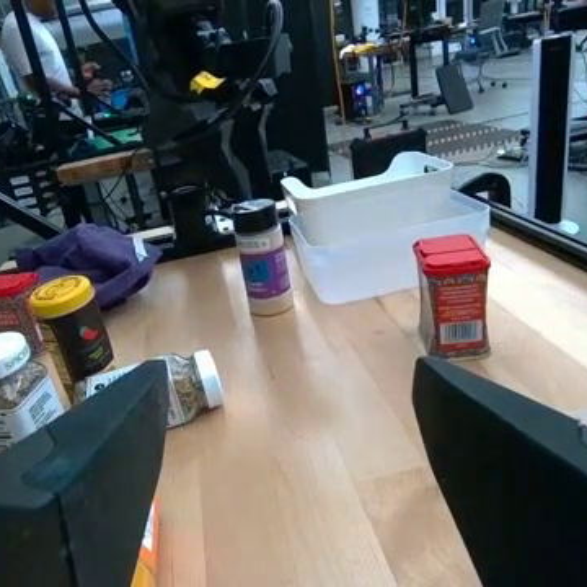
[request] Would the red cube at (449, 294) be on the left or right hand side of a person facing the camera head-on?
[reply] left
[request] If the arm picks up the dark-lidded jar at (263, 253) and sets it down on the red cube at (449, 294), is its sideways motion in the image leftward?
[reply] no
